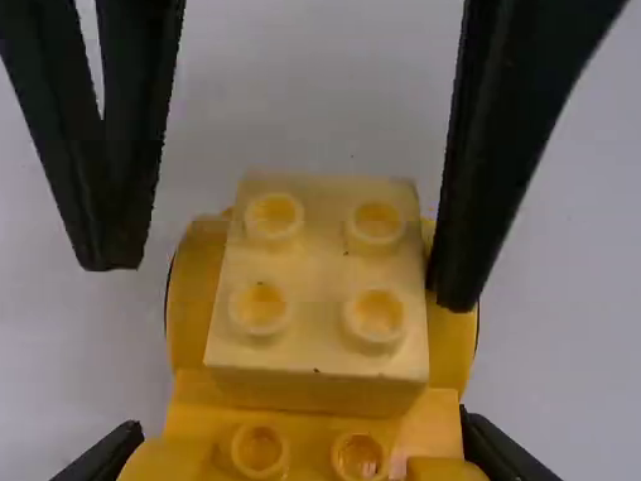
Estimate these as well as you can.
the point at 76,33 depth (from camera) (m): 0.068
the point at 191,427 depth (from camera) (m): 0.080
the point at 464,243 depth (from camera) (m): 0.074
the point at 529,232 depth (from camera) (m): 0.139
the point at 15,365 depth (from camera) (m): 0.110
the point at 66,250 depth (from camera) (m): 0.130
